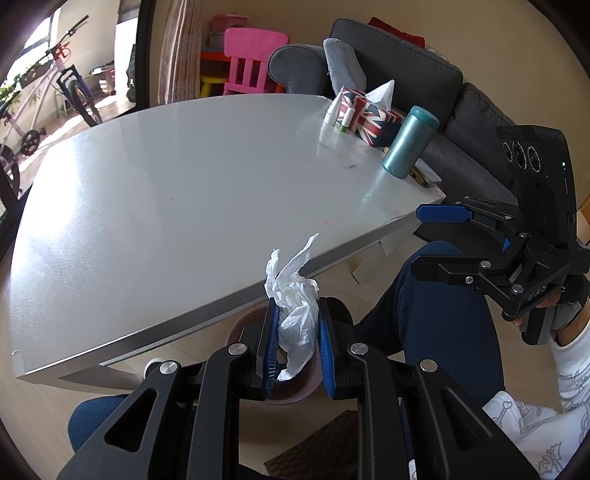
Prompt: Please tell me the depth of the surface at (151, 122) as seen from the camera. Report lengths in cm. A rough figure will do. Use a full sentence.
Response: The distance between the camera and the surface at (151, 122) comes out to 36 cm.

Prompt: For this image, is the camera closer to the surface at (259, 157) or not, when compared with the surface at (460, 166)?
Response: Yes.

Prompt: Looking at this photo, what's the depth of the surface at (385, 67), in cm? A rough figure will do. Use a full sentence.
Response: The camera is separated from the surface at (385, 67) by 83 cm.

